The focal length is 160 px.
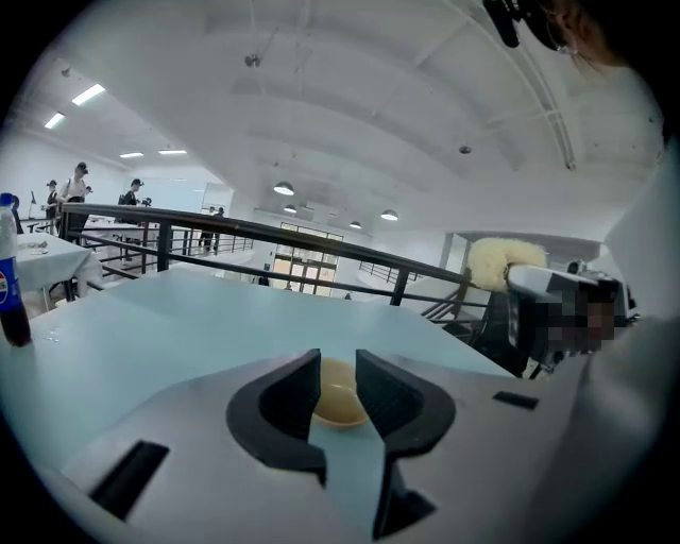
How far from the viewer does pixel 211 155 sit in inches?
99.43

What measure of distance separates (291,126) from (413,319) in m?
4.735

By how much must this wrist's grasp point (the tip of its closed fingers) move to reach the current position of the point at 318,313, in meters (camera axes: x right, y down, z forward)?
(-0.082, 0.095, 0.452)

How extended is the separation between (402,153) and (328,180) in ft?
9.094

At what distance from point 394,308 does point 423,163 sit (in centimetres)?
451.6

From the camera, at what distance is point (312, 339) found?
0.406 meters

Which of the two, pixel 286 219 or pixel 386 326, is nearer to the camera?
pixel 386 326

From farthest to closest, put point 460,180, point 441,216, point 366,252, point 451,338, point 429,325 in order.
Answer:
point 441,216
point 460,180
point 366,252
point 429,325
point 451,338

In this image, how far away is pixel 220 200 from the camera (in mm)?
4455

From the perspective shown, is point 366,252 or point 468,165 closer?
point 366,252

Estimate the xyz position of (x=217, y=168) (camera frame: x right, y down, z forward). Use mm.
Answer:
(-2957, -2538, 2948)

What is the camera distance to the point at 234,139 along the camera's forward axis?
2897mm

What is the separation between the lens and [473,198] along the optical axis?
3308 millimetres

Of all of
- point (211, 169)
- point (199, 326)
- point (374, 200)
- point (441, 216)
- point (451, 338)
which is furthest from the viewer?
point (374, 200)

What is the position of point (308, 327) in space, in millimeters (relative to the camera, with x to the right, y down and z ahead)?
(-89, 163, 456)

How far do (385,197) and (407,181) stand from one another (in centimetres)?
137.5

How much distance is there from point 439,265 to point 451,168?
9.109ft

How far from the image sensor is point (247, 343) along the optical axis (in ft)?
1.033

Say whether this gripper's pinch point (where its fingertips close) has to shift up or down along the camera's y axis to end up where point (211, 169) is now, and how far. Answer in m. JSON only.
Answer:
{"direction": "up", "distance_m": 2.474}

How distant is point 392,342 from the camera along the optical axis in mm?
473

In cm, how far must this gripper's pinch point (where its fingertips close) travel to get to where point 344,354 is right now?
30.2

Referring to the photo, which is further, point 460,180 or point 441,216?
point 441,216

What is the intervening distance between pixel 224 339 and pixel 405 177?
219.11 inches

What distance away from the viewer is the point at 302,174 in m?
5.201

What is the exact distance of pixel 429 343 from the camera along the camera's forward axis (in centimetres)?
50.2

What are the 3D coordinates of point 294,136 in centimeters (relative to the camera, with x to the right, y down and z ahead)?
(-116.3, -359.0, 341.6)

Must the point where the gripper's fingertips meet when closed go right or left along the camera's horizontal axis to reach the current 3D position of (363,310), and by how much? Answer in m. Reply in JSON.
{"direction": "right", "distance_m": 0.102}
